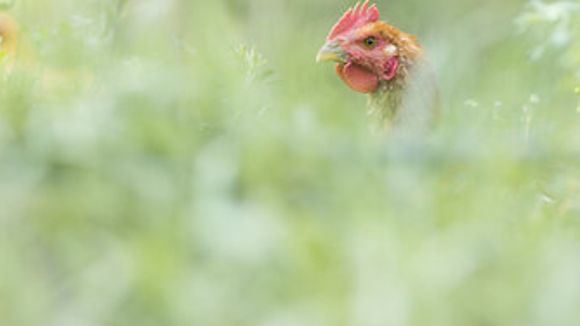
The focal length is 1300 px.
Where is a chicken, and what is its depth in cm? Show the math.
Position in the image: (382, 68)
Opposite edges: (341, 18), (429, 125)
Apparent size = sqrt((429 - 341)**2 + (125 - 18)**2) = 139 px
Actual size ~ 10.0 cm
Distance = focal length * actual size / apparent size = 1300 * 10.0 / 139 = 93.5 cm
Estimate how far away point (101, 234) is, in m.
0.596
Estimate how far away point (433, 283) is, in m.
0.560
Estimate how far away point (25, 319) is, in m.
0.563
